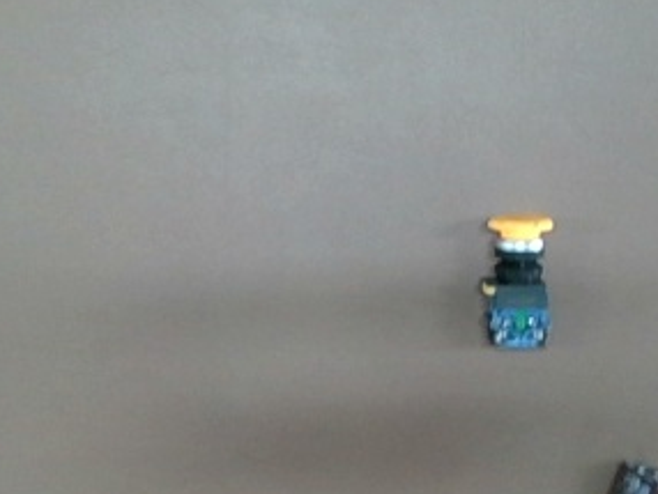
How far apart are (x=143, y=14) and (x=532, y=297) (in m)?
0.292

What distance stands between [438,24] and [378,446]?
0.269 meters

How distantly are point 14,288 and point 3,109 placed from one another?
4.51 inches

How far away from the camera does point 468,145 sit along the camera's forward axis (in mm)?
559

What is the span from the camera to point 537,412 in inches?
22.67

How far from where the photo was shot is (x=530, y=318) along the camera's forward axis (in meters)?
0.539

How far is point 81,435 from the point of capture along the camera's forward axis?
1.918 feet

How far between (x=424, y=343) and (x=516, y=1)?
21.6 centimetres

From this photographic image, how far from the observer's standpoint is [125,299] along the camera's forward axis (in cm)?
57.4

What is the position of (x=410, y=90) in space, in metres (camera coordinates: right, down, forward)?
(0.049, -0.094, 0.556)

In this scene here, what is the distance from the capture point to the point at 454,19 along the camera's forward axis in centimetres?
55.1

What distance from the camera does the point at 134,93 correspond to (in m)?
0.560

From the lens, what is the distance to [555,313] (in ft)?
1.866

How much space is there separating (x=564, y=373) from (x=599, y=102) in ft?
0.559

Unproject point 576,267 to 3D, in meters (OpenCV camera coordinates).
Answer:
(0.155, 0.014, 0.566)

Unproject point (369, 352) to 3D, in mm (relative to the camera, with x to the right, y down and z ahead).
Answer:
(26, 69, 574)

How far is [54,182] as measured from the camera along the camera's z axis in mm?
567

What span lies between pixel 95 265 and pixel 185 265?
0.059m
